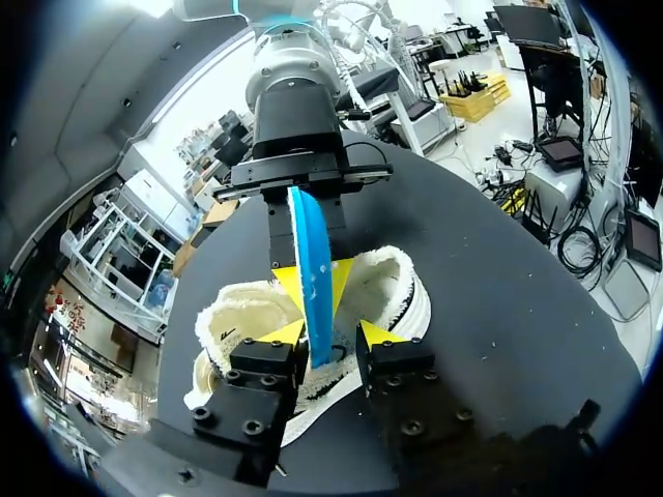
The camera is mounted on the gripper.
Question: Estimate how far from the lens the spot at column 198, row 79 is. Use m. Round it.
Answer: 2.82 m

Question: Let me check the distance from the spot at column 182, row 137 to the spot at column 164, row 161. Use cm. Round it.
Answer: 69 cm

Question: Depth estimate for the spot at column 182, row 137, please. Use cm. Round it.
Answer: 348 cm

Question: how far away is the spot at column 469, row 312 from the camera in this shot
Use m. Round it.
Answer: 0.13 m

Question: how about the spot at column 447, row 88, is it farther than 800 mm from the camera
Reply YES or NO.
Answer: YES

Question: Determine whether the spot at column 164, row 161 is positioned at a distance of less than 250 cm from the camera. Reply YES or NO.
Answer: NO

